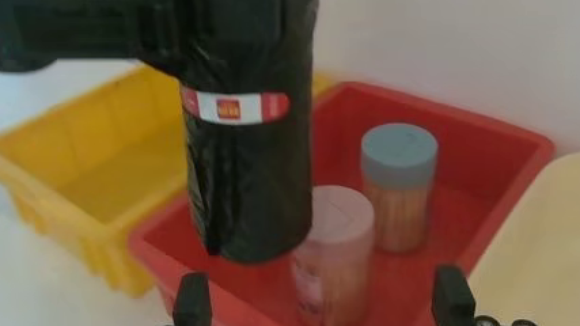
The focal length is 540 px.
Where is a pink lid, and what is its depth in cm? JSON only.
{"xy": [340, 213], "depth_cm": 30.3}
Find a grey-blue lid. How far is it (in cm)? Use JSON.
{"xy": [401, 184], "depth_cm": 34.6}
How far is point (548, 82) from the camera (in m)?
0.38
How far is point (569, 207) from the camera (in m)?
0.37
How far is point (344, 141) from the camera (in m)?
0.48
